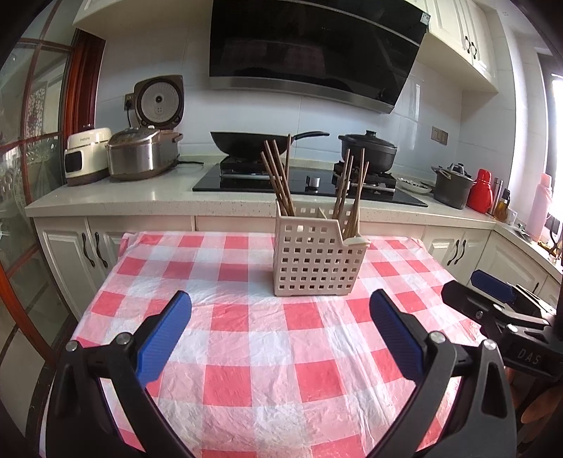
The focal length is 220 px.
Input: How far is the surface at (x=216, y=59) from where the picture was taken? (Unit: millimetres)
Output: Roughly 657 mm.
Input: Out of the surface at (x=278, y=137) and the surface at (x=170, y=376), which one is the farther away?
Output: The surface at (x=278, y=137).
Input: the depth at the surface at (x=202, y=186)? (Unit: millimetres)
Output: Roughly 567 mm.
Input: Which sits closer to the camera, the surface at (x=139, y=220) or the surface at (x=220, y=393), in this frame?
Output: The surface at (x=220, y=393).
